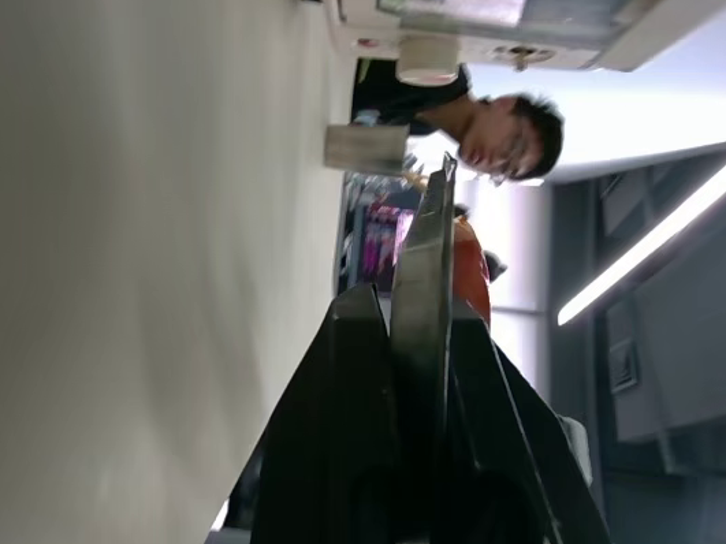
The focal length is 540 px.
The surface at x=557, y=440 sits 64 millimeters from the camera.
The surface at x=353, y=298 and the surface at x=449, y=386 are 21 millimeters apart.
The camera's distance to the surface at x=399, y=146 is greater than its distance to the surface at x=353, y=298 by 354 millimeters.
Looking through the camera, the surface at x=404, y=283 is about 71 millimeters away.
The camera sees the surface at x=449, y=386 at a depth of 65 millimeters.
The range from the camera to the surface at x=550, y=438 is 64 millimeters.
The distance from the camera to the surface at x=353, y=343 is 70 millimeters.
